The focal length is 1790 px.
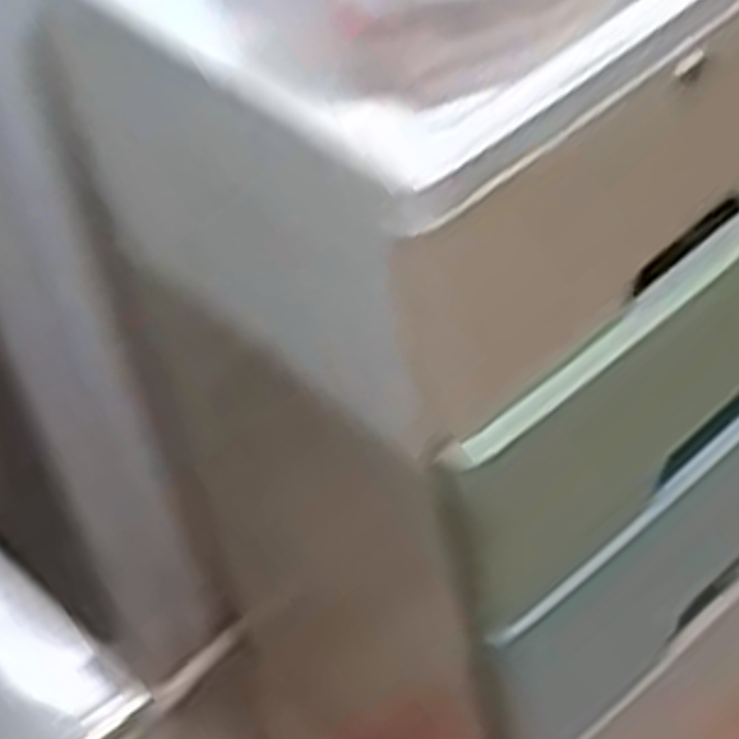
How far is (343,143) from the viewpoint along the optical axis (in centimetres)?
89.0

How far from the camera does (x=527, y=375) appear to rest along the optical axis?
0.97 metres

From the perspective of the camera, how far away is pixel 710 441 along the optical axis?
1.13 m

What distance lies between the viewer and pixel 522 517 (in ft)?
3.31

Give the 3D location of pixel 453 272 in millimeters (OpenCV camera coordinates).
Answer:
(41, -47, 875)

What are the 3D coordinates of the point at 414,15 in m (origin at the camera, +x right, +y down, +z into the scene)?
(0.021, -0.168, 0.845)

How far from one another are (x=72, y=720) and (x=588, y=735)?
1.943 ft

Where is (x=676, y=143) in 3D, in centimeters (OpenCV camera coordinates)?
(16.6, -12.2, 95.5)

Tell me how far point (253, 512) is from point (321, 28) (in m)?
0.62

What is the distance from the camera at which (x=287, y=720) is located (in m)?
1.93

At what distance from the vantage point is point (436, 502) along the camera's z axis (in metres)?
0.98

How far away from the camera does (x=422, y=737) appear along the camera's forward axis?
4.765 ft

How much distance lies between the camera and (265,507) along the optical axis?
141.4 centimetres

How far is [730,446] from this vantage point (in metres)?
1.14
